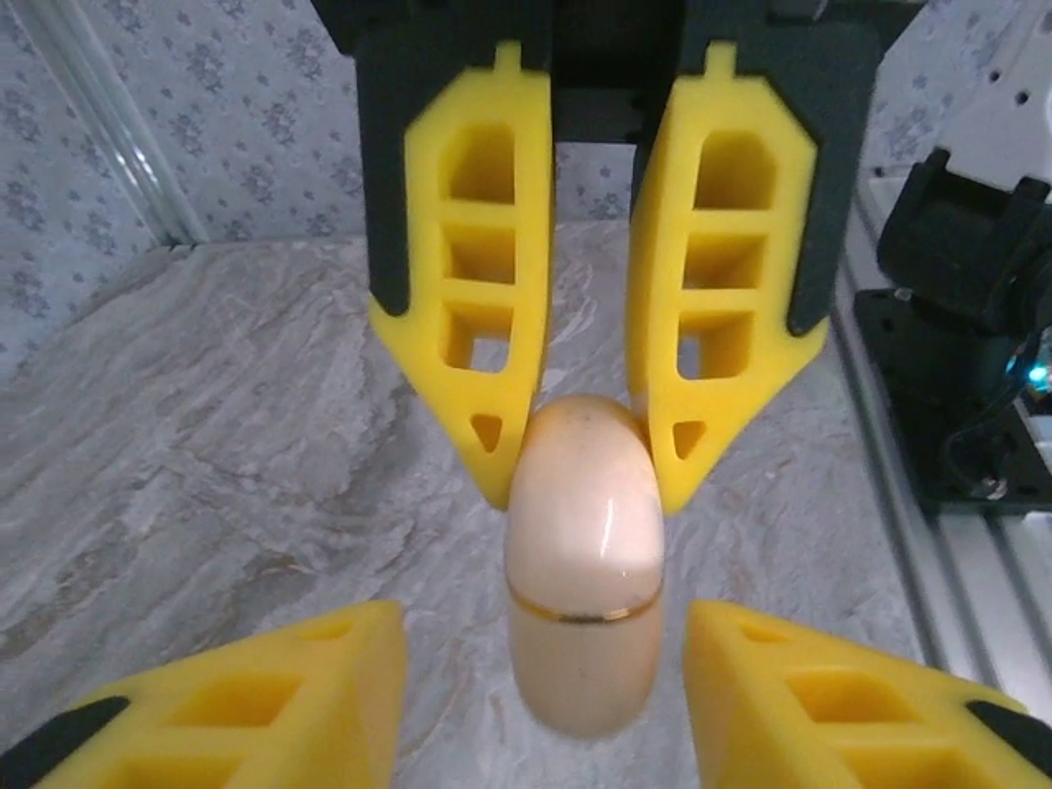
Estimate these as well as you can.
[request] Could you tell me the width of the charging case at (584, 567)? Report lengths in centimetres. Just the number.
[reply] 2.1
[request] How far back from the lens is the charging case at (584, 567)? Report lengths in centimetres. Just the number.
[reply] 7.9
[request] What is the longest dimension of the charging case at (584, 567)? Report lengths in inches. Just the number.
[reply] 1.9
